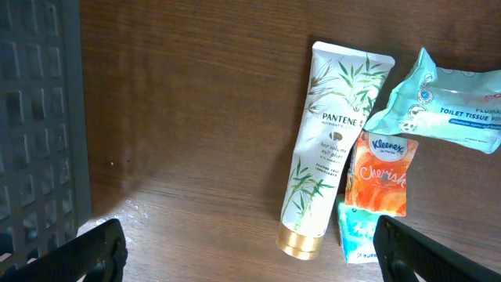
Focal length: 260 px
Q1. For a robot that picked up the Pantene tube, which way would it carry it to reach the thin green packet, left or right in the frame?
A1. right

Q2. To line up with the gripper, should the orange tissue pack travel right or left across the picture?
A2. left

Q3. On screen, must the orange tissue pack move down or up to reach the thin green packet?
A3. up

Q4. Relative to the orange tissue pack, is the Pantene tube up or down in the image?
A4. up

